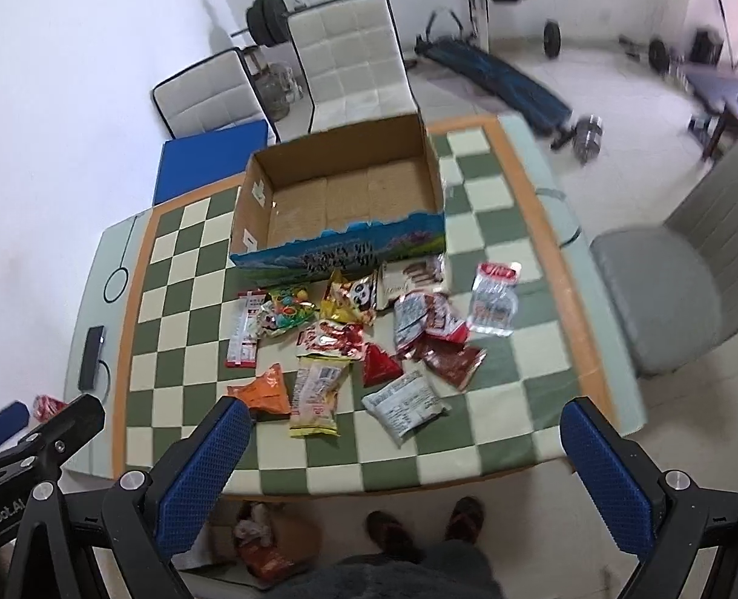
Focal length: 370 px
From point (631, 518), how far is the grey chair seen at (711, 257)? [meters]
Approx. 1.009 m
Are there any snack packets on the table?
Yes, several snack packets are spread out on the table.
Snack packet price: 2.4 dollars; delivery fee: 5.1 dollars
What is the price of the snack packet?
2.4 dollars
Need to know if the grey chair seen at (711, 257) is further from the camera than point (313, 555). Write 1 for yes and 0 for no.
0
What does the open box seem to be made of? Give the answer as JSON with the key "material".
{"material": "cardboard"}
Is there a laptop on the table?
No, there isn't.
